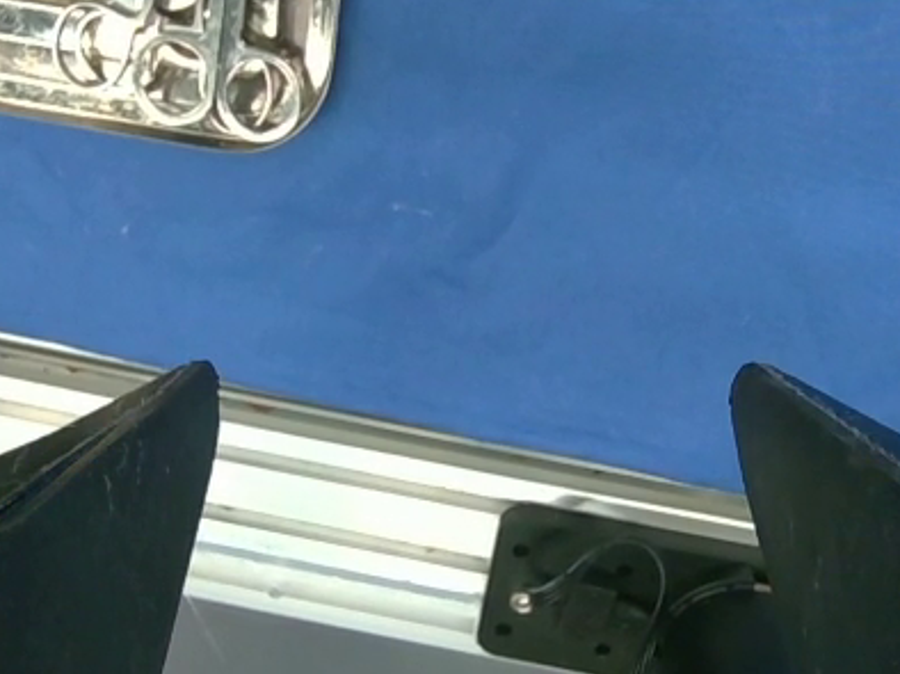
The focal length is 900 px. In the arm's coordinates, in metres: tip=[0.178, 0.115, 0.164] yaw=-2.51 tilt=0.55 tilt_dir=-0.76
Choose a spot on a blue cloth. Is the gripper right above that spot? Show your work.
Blue cloth: pixel (754, 28)
Where the gripper would land: (529, 176)
Offset right in the picture ≈ 0.066 m
Offset up in the picture ≈ 0.047 m
Picture right, in the arm's axes = (cos(yaw), sin(yaw)) = (cos(-2.51), sin(-2.51)) = (-0.807, -0.590)
Picture up, in the arm's axes = (-sin(yaw), cos(yaw)) = (0.590, -0.807)
Move = offset right * picture right + offset up * picture up = 0.066 * (-0.807, -0.590) + 0.047 * (0.590, -0.807) = (-0.026, -0.077) m
Goal = tip + move = (0.178, 0.115) + (-0.026, -0.077) = (0.152, 0.038) m
Length of the move = sqrt((-0.026)^2 + (-0.077)^2) = 0.081 m
Lined up (within 0.02 m)? 0.081 >= 0.02, so no
